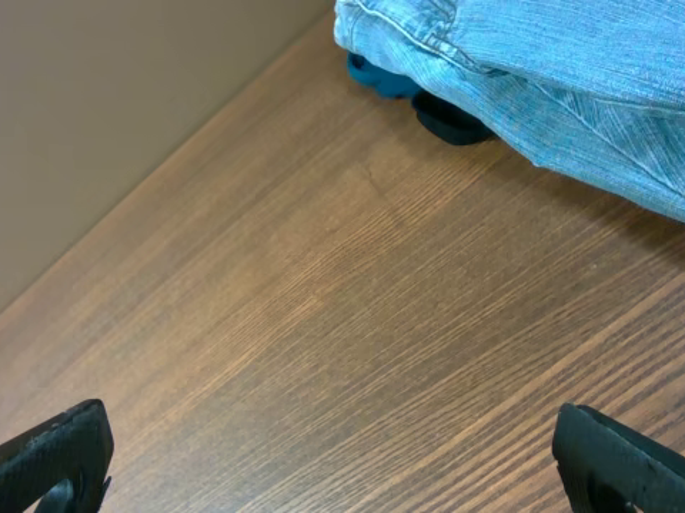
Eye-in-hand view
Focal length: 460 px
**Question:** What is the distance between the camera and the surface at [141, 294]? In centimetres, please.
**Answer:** 44.0 centimetres.

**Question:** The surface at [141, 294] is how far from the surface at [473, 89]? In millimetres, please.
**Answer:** 346 millimetres.

